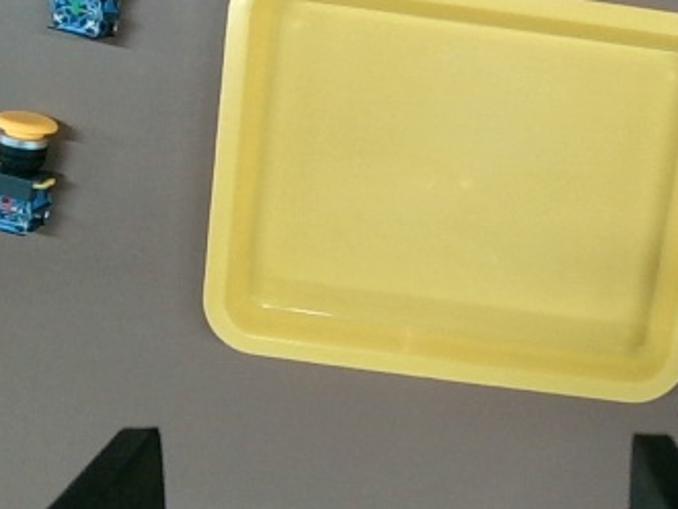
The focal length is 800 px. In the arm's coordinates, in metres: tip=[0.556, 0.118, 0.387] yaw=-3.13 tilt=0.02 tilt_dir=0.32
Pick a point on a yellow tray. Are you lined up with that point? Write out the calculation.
Yellow tray: at (469, 175)
Where the gripper would land: (448, 181)
Gap right in the image ≈ 0.015 m
Gap up in the image ≈ 0.004 m
Image right, in the arm's axes = (cos(yaw), sin(yaw)) = (cos(-3.13), sin(-3.13)) = (-1.000, -0.012)
Image up, in the arm's axes = (-sin(yaw), cos(yaw)) = (0.012, -1.000)
Move = gap right × image right + gap up × image up = 0.015 × (-1.000, -0.012) + 0.004 × (0.012, -1.000) = (-0.015, -0.004) m
Goal = tip + move = (0.556, 0.118) + (-0.015, -0.004) = (0.541, 0.114) m
Length of the move = √((-0.015)² + (-0.004)²) = 0.016 m
Lined up (within 0.02 m)? 0.016 < 0.02, so yes
